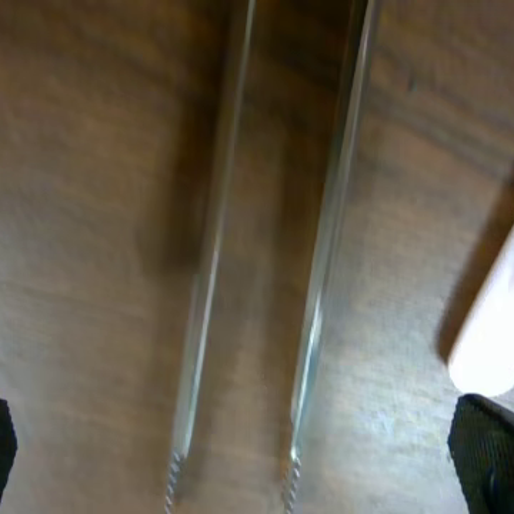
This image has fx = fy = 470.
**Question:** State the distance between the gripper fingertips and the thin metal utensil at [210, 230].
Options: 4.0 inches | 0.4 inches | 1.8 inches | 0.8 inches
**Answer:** 1.8 inches

